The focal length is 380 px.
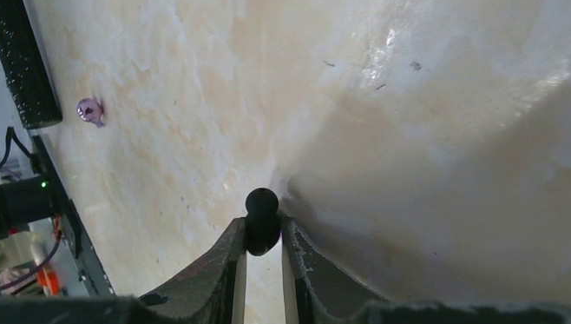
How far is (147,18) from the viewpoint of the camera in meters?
0.206

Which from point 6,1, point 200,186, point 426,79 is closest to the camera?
point 426,79

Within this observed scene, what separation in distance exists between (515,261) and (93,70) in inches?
12.25

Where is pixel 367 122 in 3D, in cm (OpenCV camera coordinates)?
(2.4, -1.2, 11.3)

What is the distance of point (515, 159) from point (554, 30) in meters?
0.027

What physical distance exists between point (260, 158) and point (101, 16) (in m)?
0.184

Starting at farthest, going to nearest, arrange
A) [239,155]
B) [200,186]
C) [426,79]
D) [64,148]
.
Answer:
1. [64,148]
2. [200,186]
3. [239,155]
4. [426,79]

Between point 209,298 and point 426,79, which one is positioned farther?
point 426,79

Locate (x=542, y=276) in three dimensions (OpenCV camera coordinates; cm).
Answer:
(5.9, 2.6, 8.6)

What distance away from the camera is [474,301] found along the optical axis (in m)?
0.100

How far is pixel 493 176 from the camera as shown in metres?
0.090

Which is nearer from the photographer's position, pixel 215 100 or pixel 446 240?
pixel 446 240

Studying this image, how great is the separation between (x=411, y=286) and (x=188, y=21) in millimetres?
146

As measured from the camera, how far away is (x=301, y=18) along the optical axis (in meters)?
0.123

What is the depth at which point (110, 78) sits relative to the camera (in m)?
0.270

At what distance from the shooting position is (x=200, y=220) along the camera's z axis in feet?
0.697

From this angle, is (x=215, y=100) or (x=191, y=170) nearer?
(x=215, y=100)

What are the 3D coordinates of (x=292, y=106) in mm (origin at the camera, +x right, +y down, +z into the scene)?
(3, -20, 136)

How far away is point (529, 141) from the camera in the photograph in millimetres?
82

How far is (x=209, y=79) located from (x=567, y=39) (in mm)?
133

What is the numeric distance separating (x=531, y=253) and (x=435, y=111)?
4.0 centimetres

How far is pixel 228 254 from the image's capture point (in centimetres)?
10.0

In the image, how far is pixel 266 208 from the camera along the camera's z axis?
14.4 centimetres
